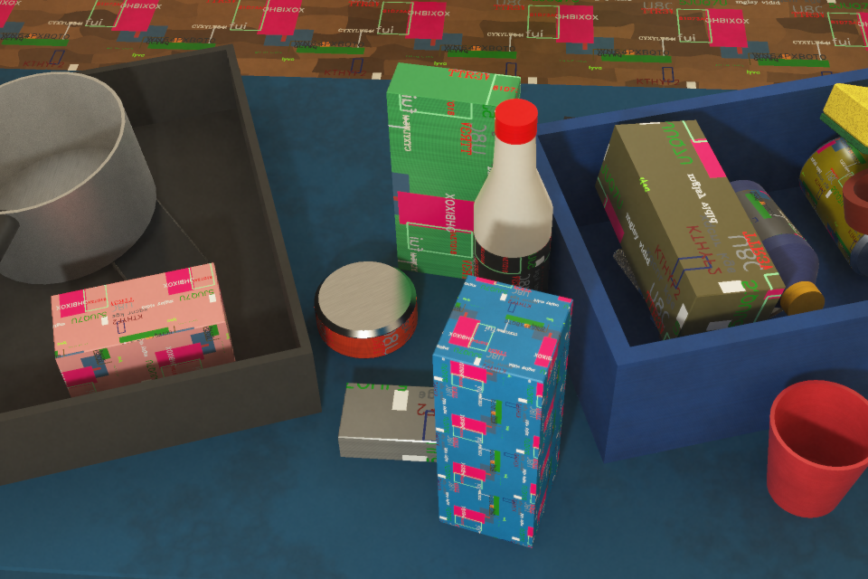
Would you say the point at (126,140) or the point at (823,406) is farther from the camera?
point at (126,140)
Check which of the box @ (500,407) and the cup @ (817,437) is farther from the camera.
cup
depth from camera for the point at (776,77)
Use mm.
2548
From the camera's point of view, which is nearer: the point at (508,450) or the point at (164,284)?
point at (508,450)
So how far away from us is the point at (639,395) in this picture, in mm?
863
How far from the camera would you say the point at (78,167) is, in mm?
1130
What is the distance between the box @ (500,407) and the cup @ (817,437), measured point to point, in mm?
284
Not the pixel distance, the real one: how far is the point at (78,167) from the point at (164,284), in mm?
245
